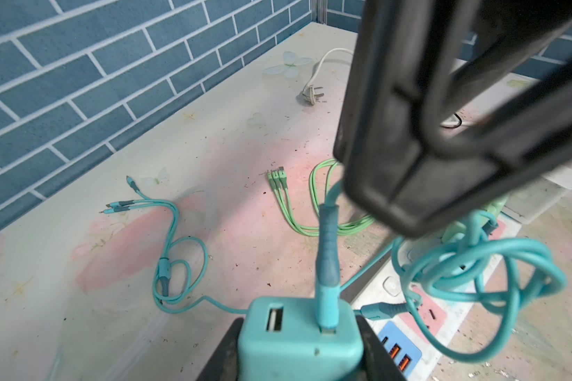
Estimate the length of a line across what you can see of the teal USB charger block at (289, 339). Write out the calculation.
Physical span: about 3.9 cm
Opposite edges: (238, 339), (361, 339)
Span in pixels = 361 - 238 = 123 px
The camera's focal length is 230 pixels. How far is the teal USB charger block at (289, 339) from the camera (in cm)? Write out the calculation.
Distance = focal length * physical span / span in pixels = 230 * 3.9 / 123 = 7.3 cm
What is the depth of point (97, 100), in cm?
39.0
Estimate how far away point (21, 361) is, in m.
0.25
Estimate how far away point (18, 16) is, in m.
0.29
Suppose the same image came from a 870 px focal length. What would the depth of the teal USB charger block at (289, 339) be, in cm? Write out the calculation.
Distance = focal length * physical span / span in pixels = 870 * 3.9 / 123 = 27.6 cm
